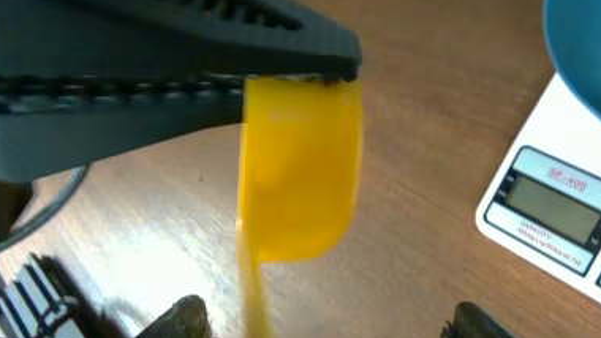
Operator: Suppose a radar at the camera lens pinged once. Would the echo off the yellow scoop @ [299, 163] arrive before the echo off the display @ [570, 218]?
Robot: yes
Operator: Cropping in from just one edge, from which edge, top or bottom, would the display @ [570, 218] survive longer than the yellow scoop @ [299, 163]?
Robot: top
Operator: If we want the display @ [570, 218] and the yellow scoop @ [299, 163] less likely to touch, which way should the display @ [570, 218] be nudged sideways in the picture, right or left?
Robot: right
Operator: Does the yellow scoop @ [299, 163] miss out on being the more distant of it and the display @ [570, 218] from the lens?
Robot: yes
